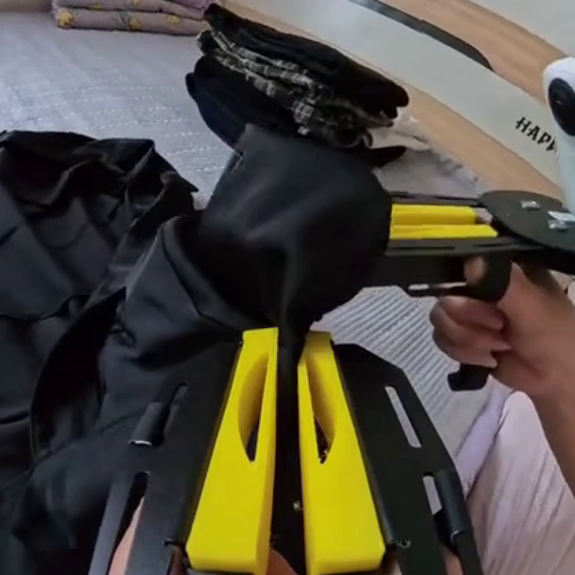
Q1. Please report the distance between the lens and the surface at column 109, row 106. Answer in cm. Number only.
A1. 87.1

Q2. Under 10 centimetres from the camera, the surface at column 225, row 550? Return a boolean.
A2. True

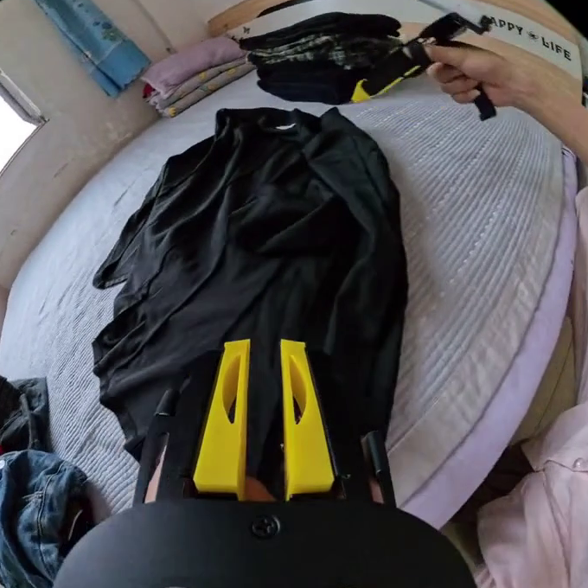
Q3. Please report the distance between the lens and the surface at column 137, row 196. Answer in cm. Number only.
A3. 73.1

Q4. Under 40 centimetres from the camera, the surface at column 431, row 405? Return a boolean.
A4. True

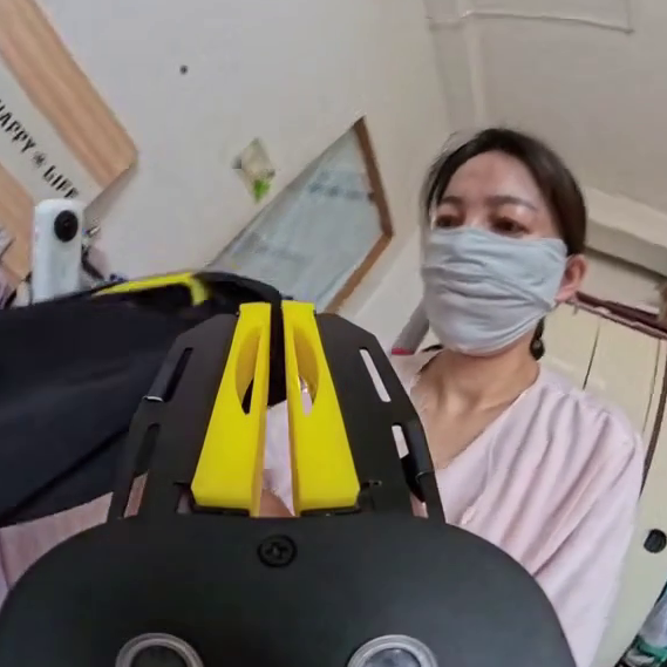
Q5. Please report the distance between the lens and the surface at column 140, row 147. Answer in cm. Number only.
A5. 98.1

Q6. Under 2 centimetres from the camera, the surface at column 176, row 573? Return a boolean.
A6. False

